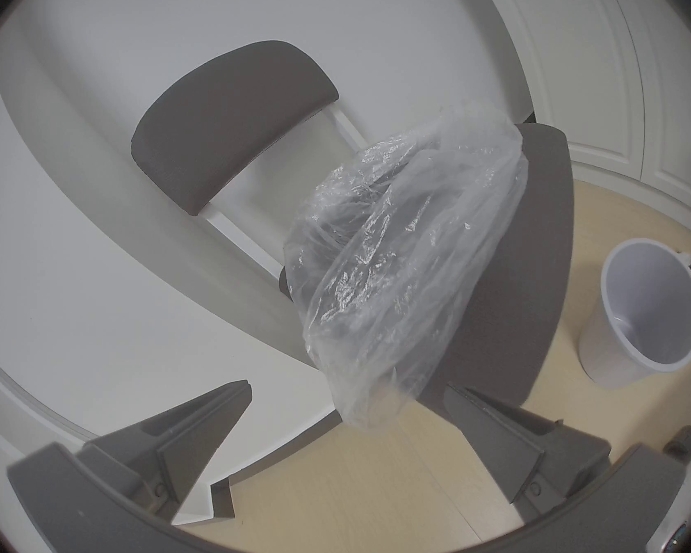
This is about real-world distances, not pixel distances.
[INFO] dist the point at 181,166 to the point at 273,119: 170 millimetres
[INFO] dist the point at 520,266 to the point at 216,330: 378 millimetres
[INFO] dist the point at 175,213 to the point at 482,334: 568 millimetres
